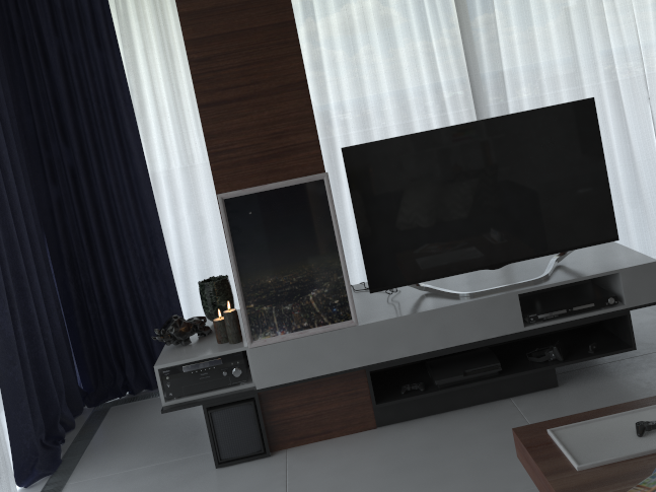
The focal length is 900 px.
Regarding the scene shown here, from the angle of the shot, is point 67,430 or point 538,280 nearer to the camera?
point 538,280

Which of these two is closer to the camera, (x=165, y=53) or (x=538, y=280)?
(x=538, y=280)

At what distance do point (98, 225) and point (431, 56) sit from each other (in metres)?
2.25

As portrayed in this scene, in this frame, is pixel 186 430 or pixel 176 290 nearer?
pixel 186 430

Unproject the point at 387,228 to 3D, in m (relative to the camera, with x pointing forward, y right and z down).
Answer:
(4.22, 0.28, -0.08)

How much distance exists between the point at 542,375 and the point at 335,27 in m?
2.49

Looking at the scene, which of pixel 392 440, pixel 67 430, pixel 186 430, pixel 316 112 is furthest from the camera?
pixel 316 112

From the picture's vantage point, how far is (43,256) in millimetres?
5285

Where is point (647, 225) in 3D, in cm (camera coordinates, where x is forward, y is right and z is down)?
(561, 203, -13)

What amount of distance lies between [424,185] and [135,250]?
208 cm

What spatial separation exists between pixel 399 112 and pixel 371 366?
1938 millimetres

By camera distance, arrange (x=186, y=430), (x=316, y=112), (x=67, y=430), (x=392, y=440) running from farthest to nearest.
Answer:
(x=316, y=112)
(x=67, y=430)
(x=186, y=430)
(x=392, y=440)

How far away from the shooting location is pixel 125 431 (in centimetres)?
494

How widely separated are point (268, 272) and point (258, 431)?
2.35 feet

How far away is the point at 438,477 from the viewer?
3581mm

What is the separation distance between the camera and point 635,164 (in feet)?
18.2

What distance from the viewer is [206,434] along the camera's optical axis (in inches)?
182

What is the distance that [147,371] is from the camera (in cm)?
552

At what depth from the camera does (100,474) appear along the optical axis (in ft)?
14.4

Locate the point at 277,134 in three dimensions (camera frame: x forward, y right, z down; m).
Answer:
(3.98, -0.23, -0.50)

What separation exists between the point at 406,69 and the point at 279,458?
100 inches

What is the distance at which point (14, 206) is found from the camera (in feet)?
15.9

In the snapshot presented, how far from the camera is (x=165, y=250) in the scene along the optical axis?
5473mm
